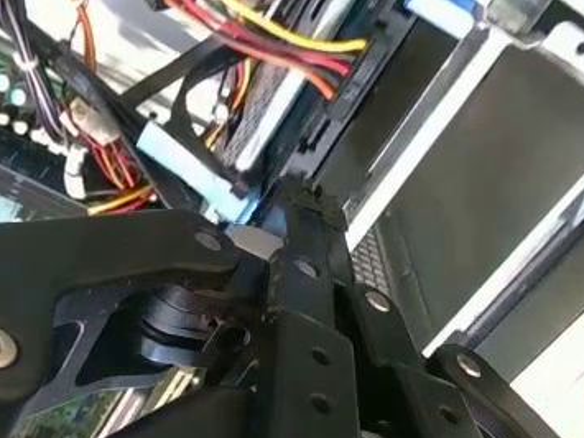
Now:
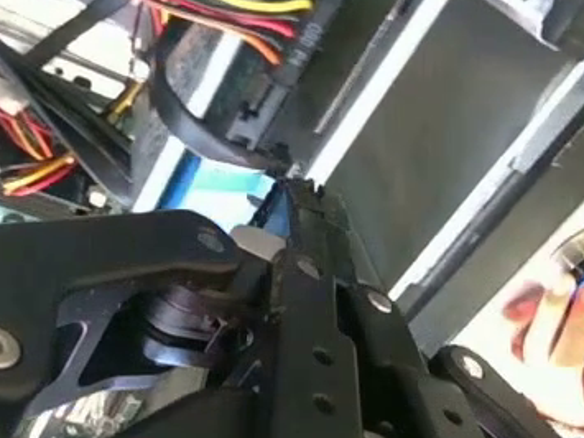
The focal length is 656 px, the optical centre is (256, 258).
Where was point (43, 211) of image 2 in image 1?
hidden
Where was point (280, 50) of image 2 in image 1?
[336, 86]
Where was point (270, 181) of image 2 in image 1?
hidden
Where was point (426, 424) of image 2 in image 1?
on the gripper
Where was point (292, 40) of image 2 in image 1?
[346, 77]
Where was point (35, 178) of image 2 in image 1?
[116, 204]
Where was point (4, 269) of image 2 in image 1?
on the gripper
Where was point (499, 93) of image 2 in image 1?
[564, 153]
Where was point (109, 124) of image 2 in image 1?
hidden
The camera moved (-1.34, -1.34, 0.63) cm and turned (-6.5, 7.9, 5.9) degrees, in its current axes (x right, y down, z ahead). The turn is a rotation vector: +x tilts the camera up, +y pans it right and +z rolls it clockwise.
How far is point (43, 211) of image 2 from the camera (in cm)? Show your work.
In image 1: hidden, so can't triangulate
Estimated depth ~ 33.0 cm
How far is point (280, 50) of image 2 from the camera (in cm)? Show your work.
In image 1: (336, 86)
Lens distortion: small
Without the rotation = (336, 86) rotated by (6.5, -7.9, -5.9) degrees = (224, 2)
Disparity in x = 224 - 280 = -56 px
Pixels from centre = 224 - 256 = -32 px
Depth = (focal length * move right - pixels from centre * move ahead) / disparity = (656 * (-1.34) - (-32) * 0.63) / (-56) = (-879.04 - (-20.16)) / (-56) = -858.88 / (-56) = 15.3 cm
